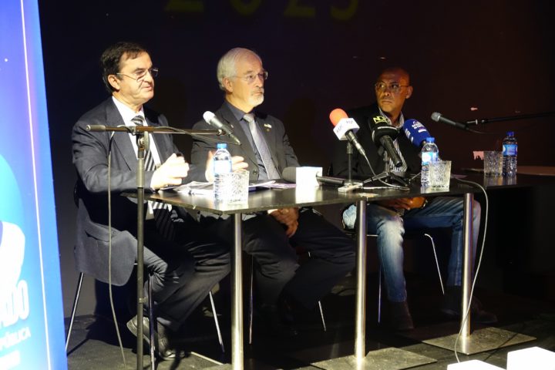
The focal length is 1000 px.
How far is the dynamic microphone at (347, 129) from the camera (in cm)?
443.0
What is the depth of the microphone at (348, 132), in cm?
443.0
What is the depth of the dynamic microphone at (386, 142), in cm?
414.9
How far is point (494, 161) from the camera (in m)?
4.794
